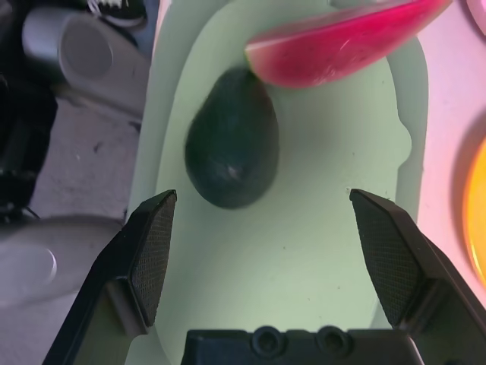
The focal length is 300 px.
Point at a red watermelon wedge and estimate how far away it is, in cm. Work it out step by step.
Pixel: (314, 51)
Opposite edges: (252, 68), (434, 18)
Span in pixels = sqrt((434 - 252)^2 + (68 - 18)^2) = 189 px
Actual span: about 10.9 cm
Distance = focal length * actual span / span in pixels = 300 * 10.9 / 189 = 17.3 cm
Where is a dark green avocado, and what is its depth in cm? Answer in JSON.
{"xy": [231, 144], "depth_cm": 17.4}
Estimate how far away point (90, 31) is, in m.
0.31
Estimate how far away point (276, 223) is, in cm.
21.1
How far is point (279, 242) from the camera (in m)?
0.21
